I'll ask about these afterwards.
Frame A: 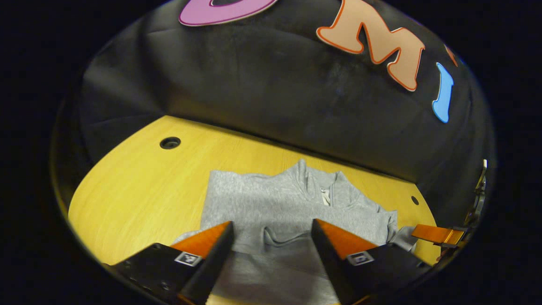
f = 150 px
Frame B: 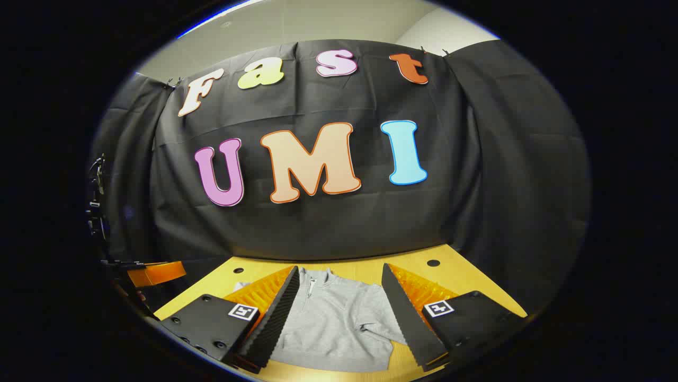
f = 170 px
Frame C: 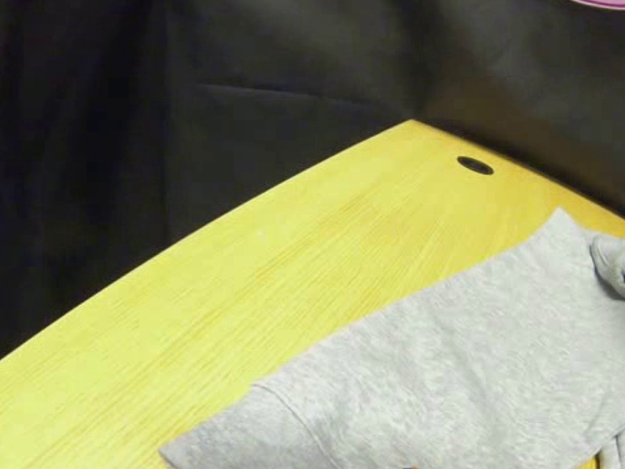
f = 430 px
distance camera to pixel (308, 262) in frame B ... 69.0 centimetres
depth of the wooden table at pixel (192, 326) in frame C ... 22.4 centimetres
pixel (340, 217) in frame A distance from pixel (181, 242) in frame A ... 25.7 centimetres
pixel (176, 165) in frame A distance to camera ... 24.1 centimetres
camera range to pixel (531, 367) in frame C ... 23.8 centimetres
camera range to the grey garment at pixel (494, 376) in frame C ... 22.8 centimetres
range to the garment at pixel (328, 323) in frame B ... 30.3 centimetres
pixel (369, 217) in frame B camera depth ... 65.7 centimetres
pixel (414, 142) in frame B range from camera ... 65.1 centimetres
